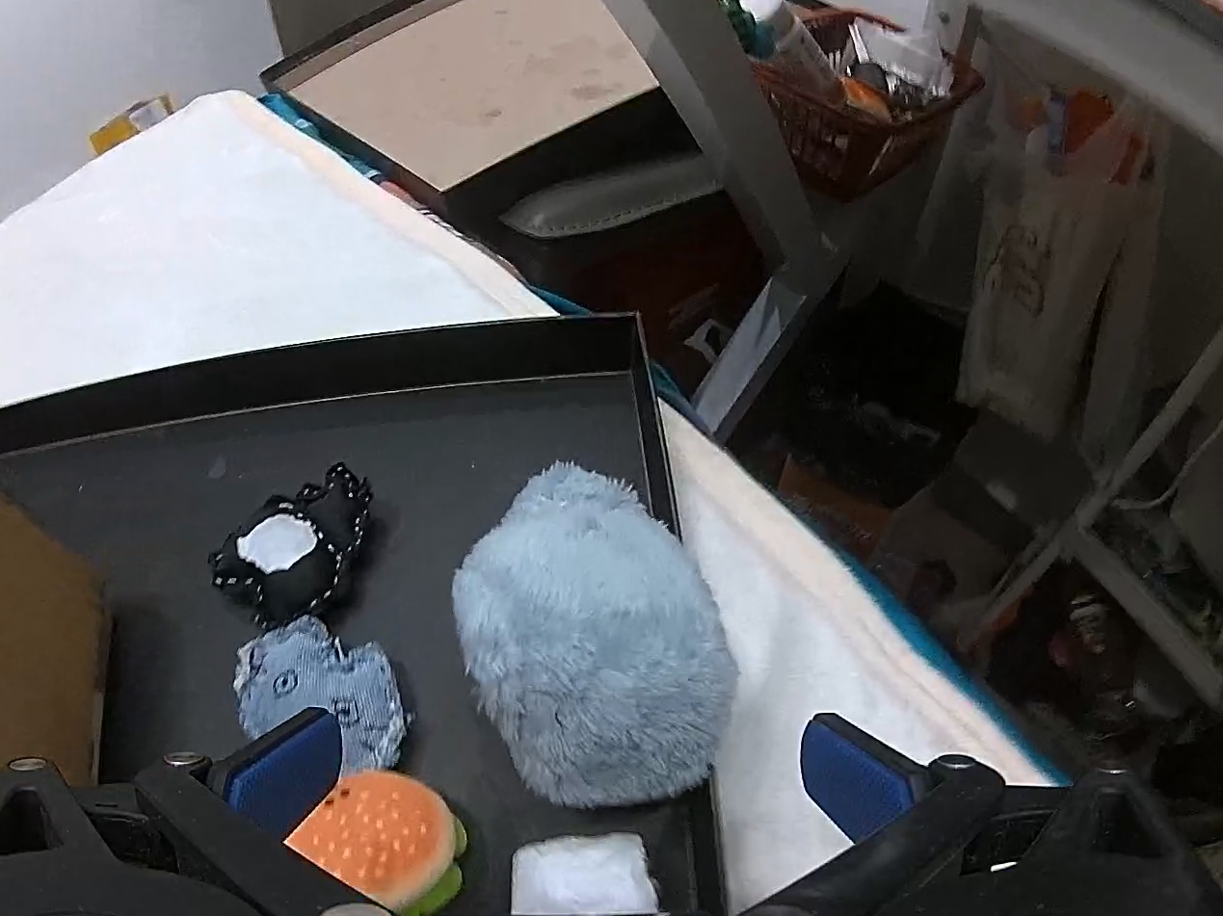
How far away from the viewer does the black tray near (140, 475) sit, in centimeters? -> 29.0 cm
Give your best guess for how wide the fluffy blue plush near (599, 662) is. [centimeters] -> 6.5 cm
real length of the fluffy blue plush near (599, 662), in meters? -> 0.094 m
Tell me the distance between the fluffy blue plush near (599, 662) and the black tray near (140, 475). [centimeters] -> 24.6 cm
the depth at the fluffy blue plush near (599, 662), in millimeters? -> 169 mm
